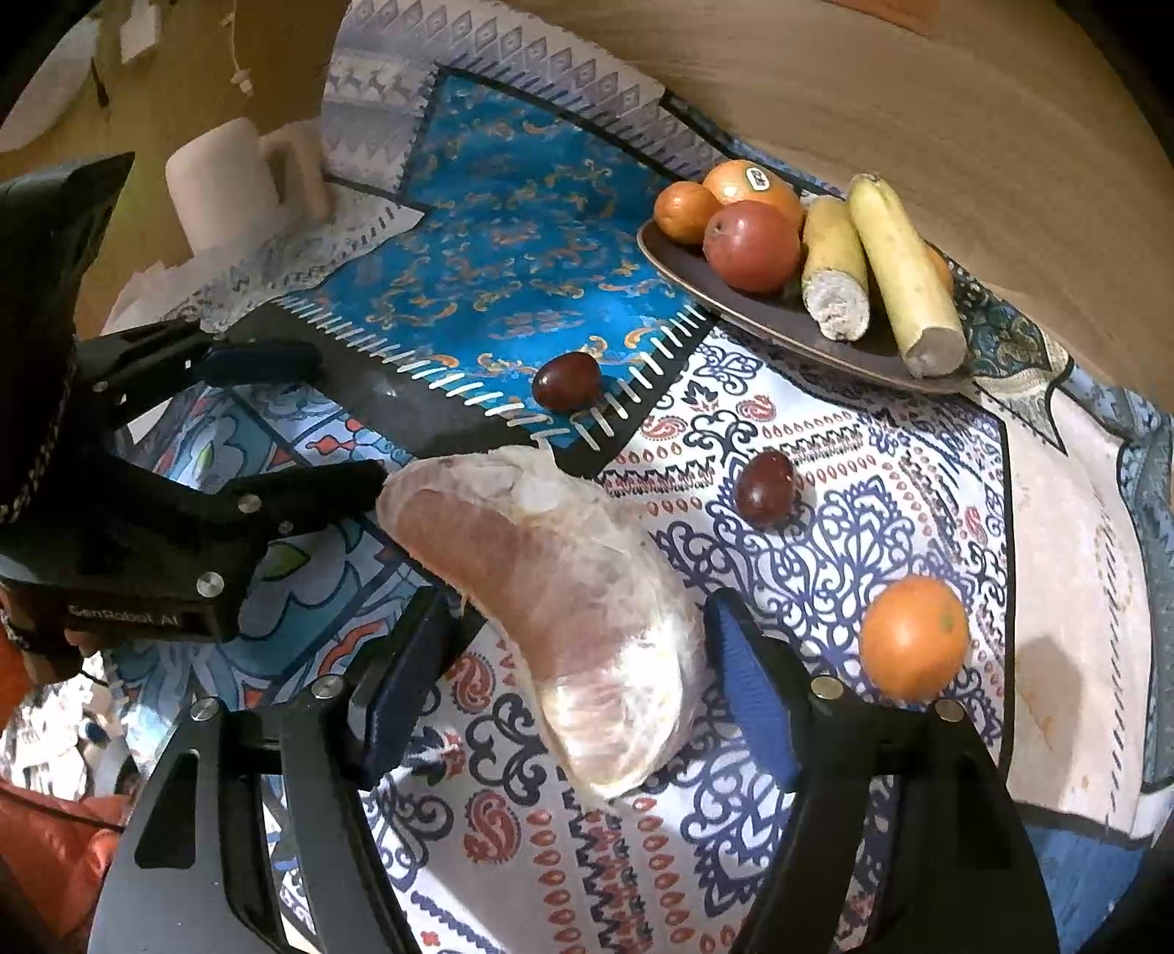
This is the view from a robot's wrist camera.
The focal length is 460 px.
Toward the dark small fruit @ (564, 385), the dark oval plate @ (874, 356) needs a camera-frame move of 145 mm left, 26 mm down and 16 mm back.
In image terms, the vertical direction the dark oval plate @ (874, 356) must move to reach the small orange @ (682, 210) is up.
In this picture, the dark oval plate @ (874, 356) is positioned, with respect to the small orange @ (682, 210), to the right.
